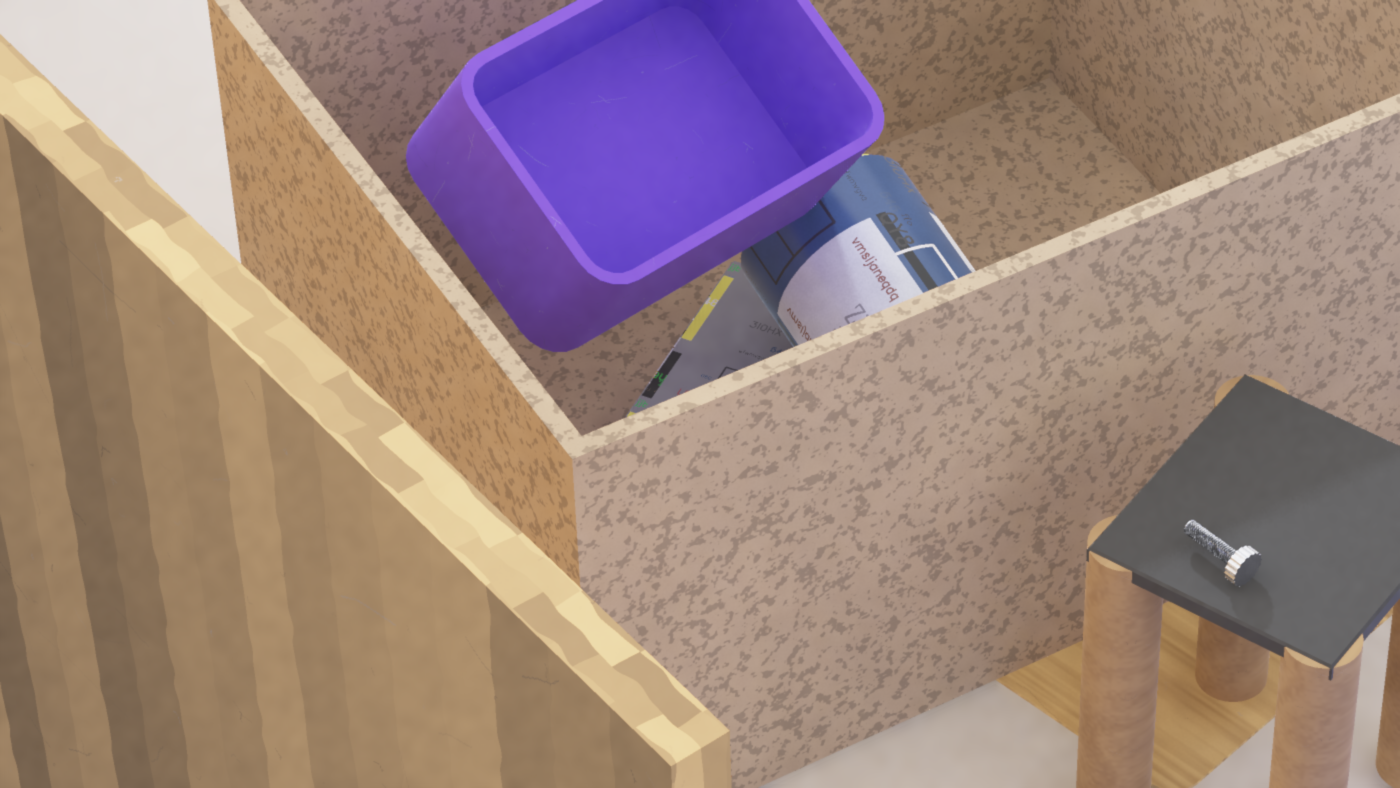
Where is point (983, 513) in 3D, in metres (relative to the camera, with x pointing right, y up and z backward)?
(0.108, -0.046, -1.800)

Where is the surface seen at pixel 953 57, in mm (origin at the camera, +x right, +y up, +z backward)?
(112, 148, -2082)

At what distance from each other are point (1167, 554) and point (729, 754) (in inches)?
17.92

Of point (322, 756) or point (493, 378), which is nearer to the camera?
point (322, 756)

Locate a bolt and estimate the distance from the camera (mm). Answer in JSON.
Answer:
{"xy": [1234, 560], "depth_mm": 1688}

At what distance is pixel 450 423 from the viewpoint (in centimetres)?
177.1

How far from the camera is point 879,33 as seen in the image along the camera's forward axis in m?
2.048

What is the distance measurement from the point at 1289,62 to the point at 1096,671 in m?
0.307

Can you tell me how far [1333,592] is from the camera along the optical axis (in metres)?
1.693

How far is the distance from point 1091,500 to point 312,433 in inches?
20.82

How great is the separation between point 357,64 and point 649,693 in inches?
26.00

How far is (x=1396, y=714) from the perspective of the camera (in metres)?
1.801

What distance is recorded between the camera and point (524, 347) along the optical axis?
79.12 inches

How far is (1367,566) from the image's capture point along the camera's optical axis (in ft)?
5.583

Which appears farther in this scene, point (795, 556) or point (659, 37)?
point (659, 37)

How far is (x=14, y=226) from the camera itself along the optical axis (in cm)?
150.4

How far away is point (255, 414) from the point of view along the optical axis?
140.5cm

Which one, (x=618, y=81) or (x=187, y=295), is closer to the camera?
(x=187, y=295)
